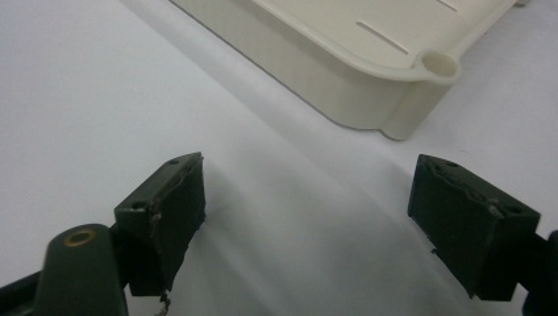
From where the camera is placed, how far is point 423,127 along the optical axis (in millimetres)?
141

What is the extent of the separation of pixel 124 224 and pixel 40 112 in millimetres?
104

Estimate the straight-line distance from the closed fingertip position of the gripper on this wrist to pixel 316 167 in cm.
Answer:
1.4

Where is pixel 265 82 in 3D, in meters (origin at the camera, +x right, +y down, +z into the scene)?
(-0.007, -0.038, 0.146)

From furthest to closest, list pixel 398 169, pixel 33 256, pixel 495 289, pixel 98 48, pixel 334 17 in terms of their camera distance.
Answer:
pixel 334 17 > pixel 98 48 > pixel 398 169 > pixel 33 256 > pixel 495 289

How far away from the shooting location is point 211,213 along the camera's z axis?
4.36 inches

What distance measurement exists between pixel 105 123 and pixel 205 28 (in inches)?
3.02

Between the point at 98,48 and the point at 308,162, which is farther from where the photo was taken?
the point at 98,48

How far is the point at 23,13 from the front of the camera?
6.07 inches

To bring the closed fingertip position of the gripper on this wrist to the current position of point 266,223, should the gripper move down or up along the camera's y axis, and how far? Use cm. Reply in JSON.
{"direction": "down", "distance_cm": 1.9}

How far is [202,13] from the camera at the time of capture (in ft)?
0.502

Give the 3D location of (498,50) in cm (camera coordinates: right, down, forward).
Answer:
(13.6, -6.6, 17.6)

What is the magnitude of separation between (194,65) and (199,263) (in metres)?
0.099

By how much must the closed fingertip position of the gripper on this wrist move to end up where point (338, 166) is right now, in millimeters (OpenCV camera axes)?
(18, -3, 14)

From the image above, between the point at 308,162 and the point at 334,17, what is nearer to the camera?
the point at 308,162

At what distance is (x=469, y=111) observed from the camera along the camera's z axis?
149 millimetres

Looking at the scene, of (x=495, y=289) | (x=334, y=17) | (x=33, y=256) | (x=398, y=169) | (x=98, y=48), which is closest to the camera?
(x=495, y=289)

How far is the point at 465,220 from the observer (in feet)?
0.234

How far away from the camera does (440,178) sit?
0.261ft

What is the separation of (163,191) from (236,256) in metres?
0.047

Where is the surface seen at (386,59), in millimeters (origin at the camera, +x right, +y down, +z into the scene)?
(60, -55, 160)

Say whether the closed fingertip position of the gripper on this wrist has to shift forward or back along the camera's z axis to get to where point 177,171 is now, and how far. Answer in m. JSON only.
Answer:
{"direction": "back", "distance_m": 0.036}

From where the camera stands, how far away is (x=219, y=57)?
152mm

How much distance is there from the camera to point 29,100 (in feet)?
0.423

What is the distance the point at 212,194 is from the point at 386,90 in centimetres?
7.8

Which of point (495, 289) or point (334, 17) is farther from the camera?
point (334, 17)

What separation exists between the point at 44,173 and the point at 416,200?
0.139 meters
